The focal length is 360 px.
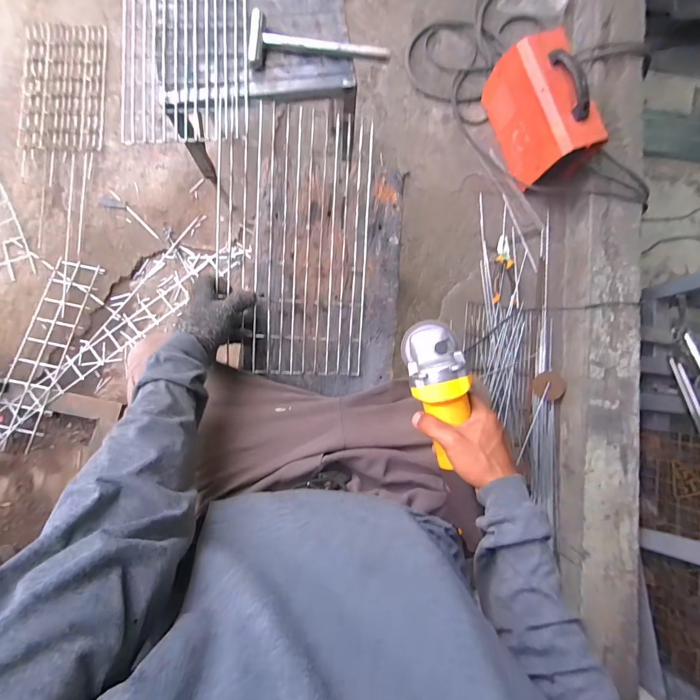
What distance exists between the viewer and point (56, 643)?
0.652 feet

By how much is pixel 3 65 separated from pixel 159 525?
4.906 ft

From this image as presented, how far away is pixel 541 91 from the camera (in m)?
0.89

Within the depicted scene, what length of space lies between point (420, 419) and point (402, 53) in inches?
47.18

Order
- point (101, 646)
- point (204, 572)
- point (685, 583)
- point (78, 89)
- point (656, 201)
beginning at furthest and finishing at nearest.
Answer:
point (656, 201) > point (78, 89) > point (685, 583) > point (204, 572) > point (101, 646)

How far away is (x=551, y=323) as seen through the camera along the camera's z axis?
3.377 feet

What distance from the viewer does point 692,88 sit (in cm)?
142.3

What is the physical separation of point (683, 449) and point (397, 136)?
114.1 centimetres

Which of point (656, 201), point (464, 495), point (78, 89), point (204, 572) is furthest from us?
point (656, 201)

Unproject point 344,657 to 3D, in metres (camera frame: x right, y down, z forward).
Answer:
(-0.004, 0.201, 0.235)

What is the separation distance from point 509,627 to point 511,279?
891 millimetres

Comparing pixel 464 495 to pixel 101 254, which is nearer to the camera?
pixel 464 495

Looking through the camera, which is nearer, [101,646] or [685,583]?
[101,646]

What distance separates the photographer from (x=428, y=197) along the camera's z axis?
1063mm

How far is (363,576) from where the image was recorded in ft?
0.99

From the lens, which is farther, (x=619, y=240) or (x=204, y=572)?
(x=619, y=240)

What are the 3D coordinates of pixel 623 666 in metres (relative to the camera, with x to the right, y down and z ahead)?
(0.638, 0.739, 0.839)

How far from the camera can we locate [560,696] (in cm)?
29.4

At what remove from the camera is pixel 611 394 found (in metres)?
0.92

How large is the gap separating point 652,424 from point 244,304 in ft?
4.40

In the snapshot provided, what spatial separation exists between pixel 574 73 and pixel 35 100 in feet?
4.77

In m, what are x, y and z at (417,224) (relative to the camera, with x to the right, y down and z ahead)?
(0.199, -0.369, 1.061)

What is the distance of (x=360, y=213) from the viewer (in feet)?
1.82
